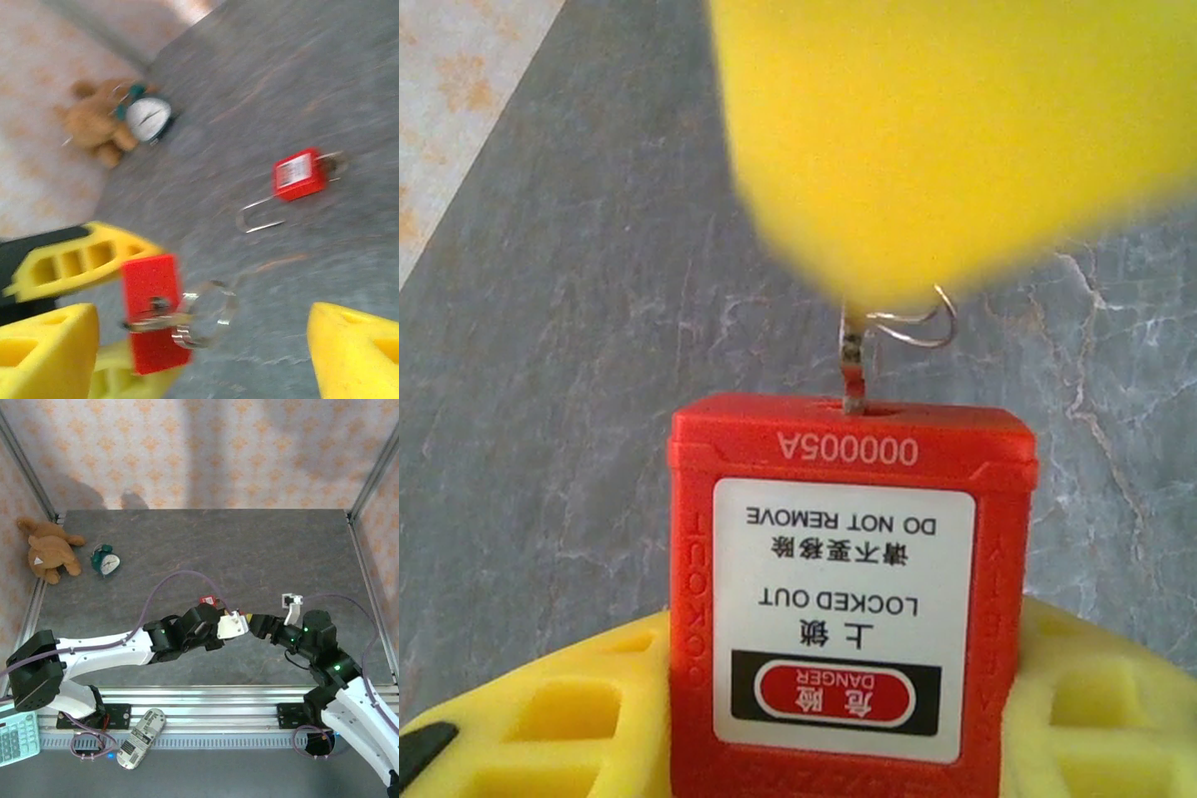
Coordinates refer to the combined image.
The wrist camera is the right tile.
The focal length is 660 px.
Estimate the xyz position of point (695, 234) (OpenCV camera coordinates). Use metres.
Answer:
(-0.062, -0.100, 0.403)

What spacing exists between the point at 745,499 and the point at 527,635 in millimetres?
320

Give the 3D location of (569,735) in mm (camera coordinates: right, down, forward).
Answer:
(-25, 38, 74)

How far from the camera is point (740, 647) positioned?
7.0 cm

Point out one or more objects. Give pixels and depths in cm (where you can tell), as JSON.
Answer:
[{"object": "red safety padlock", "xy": [853, 583], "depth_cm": 6.7}, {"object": "key", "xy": [853, 357]}, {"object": "wire ring", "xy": [912, 318]}]

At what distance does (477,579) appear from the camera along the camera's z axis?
0.374 meters

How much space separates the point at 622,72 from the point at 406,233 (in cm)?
23.0

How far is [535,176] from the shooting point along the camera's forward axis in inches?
21.08

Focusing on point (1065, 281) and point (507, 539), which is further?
point (507, 539)

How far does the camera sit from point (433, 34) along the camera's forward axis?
57.1 centimetres

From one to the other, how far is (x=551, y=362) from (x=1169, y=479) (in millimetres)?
354

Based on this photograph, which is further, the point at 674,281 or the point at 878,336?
the point at 674,281

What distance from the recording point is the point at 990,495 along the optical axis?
6.4cm

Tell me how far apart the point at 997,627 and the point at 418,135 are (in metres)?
0.658

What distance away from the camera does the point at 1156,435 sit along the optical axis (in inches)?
8.90

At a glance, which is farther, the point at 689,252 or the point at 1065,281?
the point at 689,252

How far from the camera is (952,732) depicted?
67 millimetres

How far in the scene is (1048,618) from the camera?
0.269ft
